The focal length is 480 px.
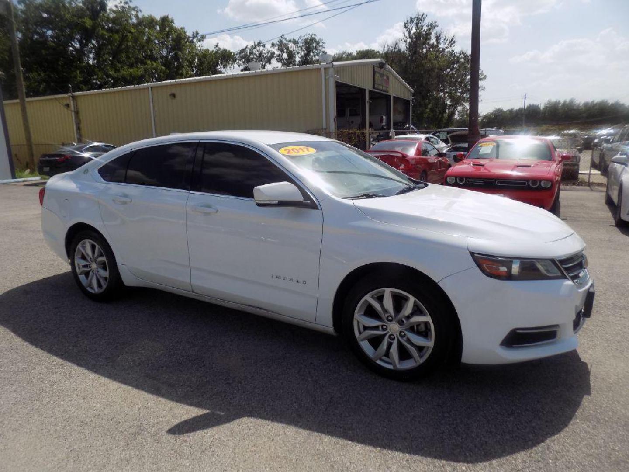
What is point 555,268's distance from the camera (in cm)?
286

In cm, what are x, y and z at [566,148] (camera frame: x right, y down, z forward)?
(1035, -359, 1989)

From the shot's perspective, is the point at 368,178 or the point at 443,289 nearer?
the point at 443,289

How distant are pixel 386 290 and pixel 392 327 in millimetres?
247

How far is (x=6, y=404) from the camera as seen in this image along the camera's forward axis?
2.96 meters

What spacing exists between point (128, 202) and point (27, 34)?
38.4 metres

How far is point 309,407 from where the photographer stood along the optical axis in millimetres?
2910

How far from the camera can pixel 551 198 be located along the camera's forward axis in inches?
311

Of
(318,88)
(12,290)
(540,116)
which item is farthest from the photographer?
(540,116)

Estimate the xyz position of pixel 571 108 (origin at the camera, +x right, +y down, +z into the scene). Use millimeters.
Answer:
(31084, -15476, 58719)

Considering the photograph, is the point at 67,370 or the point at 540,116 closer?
the point at 67,370

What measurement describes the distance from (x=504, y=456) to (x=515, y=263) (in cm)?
103

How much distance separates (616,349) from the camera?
3574 mm

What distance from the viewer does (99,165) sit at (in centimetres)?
469

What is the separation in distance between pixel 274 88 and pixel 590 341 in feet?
55.9

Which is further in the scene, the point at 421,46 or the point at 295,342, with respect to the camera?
the point at 421,46

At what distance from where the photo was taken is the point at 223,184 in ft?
12.5

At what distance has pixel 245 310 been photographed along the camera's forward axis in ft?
12.3

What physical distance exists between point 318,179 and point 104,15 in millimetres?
39055

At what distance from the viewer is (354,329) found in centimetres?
320

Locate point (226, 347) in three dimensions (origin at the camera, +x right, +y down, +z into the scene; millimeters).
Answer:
(-674, 855, 3729)

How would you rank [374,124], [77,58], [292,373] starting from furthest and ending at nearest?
[77,58]
[374,124]
[292,373]

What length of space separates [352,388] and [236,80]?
60.5 feet
